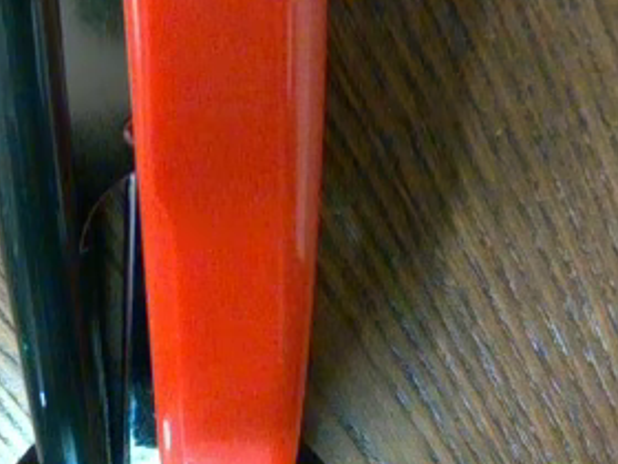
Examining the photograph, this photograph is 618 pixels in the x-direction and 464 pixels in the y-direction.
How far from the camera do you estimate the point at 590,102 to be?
0.283 feet

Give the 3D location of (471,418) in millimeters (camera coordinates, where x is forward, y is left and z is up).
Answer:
(102, -21, -25)

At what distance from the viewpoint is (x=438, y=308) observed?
94mm

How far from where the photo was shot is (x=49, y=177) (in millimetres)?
66

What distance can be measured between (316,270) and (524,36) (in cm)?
3.4

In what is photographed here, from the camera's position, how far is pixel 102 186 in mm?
73

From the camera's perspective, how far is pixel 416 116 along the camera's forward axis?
8.3cm

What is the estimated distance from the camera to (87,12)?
69 mm

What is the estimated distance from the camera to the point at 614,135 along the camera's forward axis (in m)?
0.09

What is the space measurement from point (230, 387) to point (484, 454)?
54 mm

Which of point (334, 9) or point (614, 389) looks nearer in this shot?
point (334, 9)

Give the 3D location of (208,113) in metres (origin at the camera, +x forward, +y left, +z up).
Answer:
(0.055, 0.008, 0.009)

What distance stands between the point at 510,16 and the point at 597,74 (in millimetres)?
12

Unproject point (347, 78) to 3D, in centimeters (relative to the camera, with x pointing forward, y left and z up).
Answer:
(8.0, -0.4, 1.7)

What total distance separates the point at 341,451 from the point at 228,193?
2.17 inches

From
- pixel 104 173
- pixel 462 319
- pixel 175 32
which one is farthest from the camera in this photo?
pixel 462 319

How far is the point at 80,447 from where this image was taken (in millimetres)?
73

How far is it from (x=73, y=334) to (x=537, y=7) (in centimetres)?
6.0

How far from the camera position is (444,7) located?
0.08 metres

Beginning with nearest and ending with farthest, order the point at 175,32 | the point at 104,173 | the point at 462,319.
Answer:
the point at 175,32, the point at 104,173, the point at 462,319

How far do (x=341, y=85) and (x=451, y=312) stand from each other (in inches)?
1.30

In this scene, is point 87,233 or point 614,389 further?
point 614,389

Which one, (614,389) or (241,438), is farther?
(614,389)
